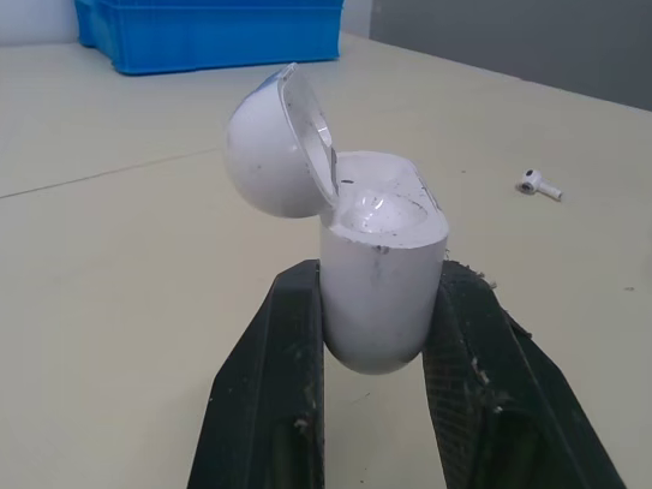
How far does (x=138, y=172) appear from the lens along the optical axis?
310 mm

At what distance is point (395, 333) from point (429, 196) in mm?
23

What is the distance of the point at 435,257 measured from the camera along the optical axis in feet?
0.237

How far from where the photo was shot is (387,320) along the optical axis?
0.074 m

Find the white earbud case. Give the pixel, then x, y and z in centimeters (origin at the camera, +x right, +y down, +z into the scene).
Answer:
(383, 274), at (0.9, 0.4, 7.1)

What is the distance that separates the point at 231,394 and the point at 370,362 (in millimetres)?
25

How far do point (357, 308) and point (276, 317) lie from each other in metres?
0.013

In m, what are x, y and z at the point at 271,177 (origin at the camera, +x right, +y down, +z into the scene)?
(-0.008, -0.010, 0.071)

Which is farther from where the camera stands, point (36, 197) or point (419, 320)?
point (36, 197)

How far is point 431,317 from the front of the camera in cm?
8.0

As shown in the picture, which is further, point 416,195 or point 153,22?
point 153,22

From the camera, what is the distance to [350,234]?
0.071 meters

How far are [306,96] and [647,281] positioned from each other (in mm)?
247

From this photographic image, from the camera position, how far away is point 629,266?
10.20 inches

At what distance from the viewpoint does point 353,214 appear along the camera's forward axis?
7.4 centimetres

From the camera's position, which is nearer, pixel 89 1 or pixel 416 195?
pixel 416 195

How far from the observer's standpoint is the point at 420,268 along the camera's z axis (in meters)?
0.071

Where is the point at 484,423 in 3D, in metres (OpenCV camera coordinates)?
(0.020, 0.023, 0.060)

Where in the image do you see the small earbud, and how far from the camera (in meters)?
[538, 183], 0.328 meters
